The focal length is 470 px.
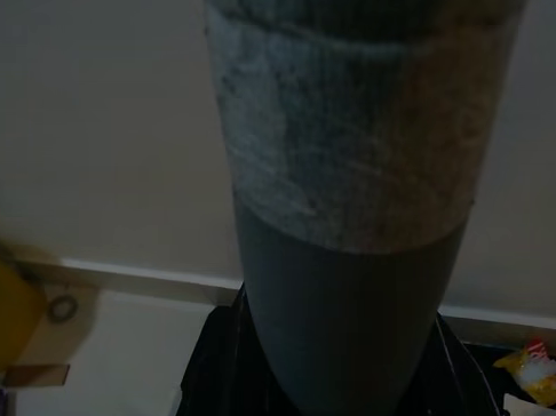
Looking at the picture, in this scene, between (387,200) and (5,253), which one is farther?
(5,253)

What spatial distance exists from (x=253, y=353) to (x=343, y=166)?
0.032 meters

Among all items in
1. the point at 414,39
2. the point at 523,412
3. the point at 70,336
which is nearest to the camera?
the point at 414,39

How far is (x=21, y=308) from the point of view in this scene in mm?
972

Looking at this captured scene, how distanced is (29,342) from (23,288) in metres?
0.114

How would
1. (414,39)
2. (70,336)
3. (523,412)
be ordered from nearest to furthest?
(414,39), (523,412), (70,336)

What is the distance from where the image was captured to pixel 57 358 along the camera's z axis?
94.6cm

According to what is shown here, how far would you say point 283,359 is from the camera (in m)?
0.062

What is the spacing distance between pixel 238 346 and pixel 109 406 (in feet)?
3.019

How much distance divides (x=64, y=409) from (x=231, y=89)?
99.9cm

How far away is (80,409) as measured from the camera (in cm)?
87.2

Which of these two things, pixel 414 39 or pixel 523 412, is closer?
pixel 414 39

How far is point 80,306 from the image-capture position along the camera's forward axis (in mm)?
1004

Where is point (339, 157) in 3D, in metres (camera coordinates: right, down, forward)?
(0.007, -0.005, 0.050)

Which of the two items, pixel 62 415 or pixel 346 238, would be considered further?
pixel 62 415

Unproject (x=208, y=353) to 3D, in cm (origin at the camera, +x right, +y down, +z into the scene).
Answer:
(-1.1, 2.3, 7.3)

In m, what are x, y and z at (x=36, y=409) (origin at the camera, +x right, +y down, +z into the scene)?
(-0.462, 0.387, 0.896)

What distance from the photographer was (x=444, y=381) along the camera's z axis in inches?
2.57

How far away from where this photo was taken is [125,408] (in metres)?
0.851

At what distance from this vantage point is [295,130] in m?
0.050

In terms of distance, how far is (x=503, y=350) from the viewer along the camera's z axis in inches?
28.89

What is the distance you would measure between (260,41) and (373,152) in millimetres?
16
